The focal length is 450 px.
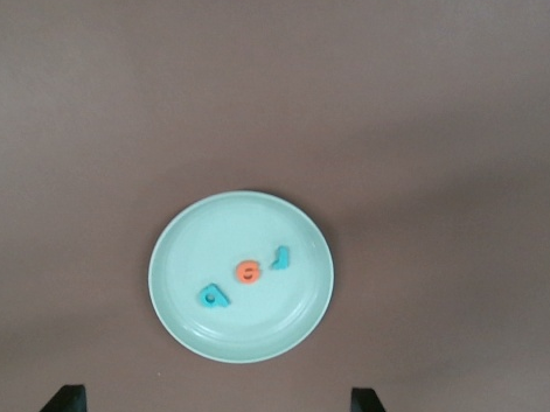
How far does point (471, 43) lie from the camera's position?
47.0 centimetres

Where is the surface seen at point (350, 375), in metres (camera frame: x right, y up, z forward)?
(0.093, -0.209, 0.550)

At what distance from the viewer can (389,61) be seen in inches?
18.34

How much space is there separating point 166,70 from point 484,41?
0.318 m

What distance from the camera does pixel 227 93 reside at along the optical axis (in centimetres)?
45.7

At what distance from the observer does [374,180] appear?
0.494 metres

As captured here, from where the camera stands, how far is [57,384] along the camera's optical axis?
0.514 metres

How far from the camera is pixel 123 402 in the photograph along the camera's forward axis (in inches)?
20.83

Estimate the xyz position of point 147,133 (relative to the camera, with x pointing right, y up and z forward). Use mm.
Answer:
(-130, 73, 458)

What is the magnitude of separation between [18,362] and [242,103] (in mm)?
394

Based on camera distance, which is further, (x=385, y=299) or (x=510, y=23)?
(x=385, y=299)

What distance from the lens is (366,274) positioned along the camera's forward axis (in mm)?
520

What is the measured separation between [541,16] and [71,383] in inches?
25.50

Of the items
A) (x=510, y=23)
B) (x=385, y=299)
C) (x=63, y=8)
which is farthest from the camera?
(x=385, y=299)

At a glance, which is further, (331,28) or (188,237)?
(188,237)

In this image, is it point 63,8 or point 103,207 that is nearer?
point 63,8

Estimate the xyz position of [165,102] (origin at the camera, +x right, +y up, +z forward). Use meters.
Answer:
(-0.110, 0.103, 0.453)

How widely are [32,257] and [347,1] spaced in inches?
16.49

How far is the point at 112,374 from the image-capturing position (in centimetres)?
51.8

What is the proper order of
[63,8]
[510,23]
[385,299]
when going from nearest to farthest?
[63,8] < [510,23] < [385,299]

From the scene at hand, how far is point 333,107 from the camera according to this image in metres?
0.471

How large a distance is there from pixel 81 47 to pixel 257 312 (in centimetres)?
33.1

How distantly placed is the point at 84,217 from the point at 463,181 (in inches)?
16.16
